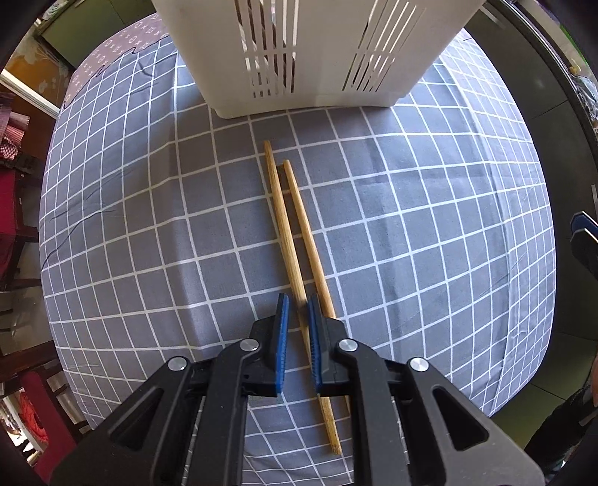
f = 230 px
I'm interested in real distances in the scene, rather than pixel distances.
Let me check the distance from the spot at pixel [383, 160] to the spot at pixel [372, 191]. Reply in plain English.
Estimated: 0.024 m.

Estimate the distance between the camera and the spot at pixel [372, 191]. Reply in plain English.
Depth: 0.137 m.

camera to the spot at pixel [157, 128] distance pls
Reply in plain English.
Maybe 0.133 m.

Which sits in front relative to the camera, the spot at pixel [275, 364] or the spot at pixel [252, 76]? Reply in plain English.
The spot at pixel [275, 364] is in front.

